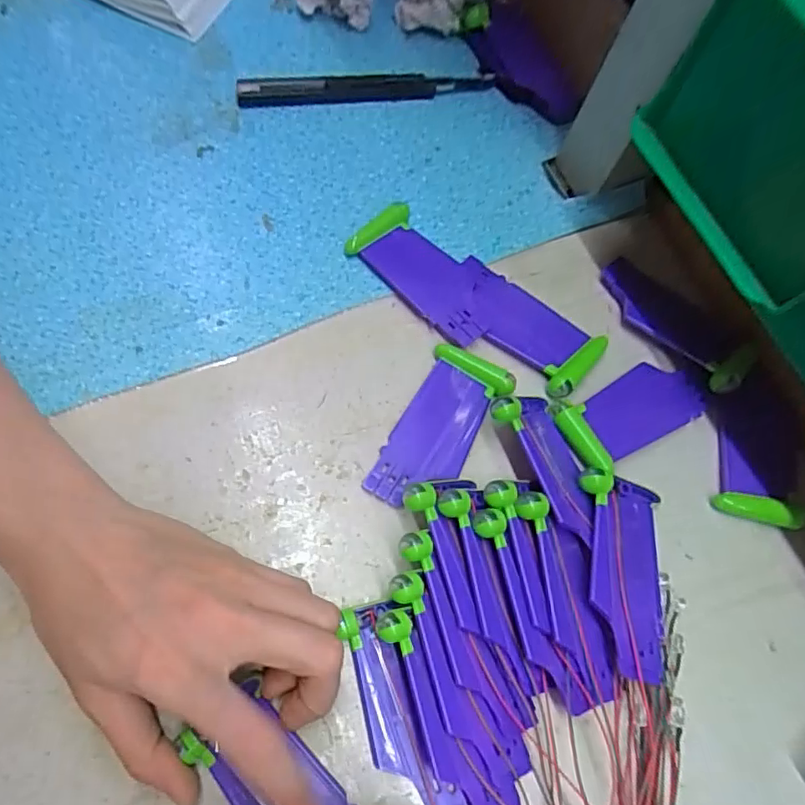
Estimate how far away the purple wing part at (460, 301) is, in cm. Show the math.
Edges: (361, 226), (584, 377)
Real size ≈ 14.5 cm
Size in pixels = √((584 − 361)² + (377 − 226)²) = 269 px
Focal length ≈ 550 px
Distance from the camera = focal length × real size ÷ size in pixels = 550 × 14.5 ÷ 269 = 29.6 cm
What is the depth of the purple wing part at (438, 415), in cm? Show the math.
Edges: (480, 357), (397, 507)
Real size ≈ 8.5 cm
Size in pixels = √((480 − 397)² + (507 − 357)²) = 171 px
Distance from the camera = focal length × real size ÷ size in pixels = 550 × 8.5 ÷ 171 = 27.3 cm
